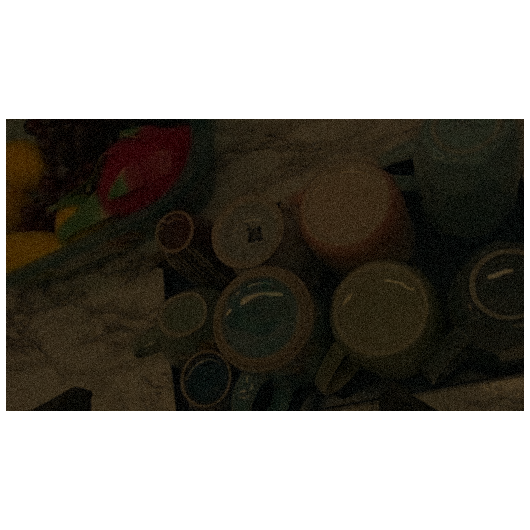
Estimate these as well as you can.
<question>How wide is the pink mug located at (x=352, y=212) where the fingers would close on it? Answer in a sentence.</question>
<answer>From the image, the width of the pink mug located at (x=352, y=212) is estimated at 8.4 centimeters.</answer>
